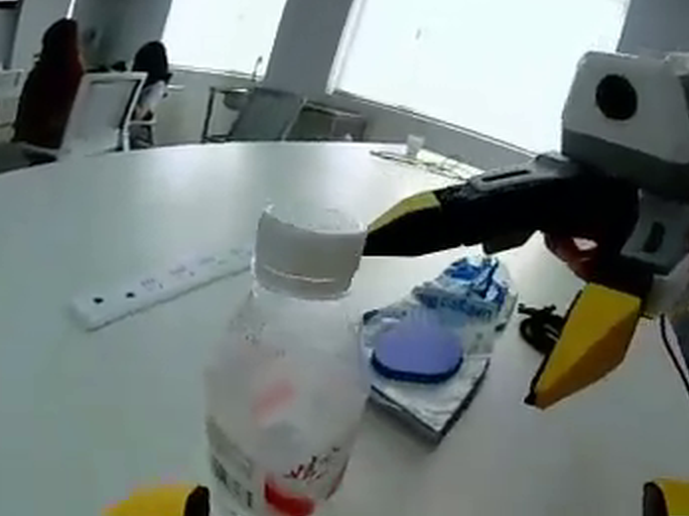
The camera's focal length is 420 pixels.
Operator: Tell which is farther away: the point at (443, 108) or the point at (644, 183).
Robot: the point at (443, 108)
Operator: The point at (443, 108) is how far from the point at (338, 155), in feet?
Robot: 4.9 ft
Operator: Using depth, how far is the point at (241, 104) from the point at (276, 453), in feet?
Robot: 10.4 ft
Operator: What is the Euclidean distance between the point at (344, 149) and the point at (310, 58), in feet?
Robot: 5.8 ft
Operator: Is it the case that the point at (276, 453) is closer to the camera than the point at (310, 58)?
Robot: yep
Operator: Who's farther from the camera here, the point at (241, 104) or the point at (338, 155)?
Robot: the point at (241, 104)
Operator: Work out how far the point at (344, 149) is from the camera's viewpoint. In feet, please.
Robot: 4.8 ft
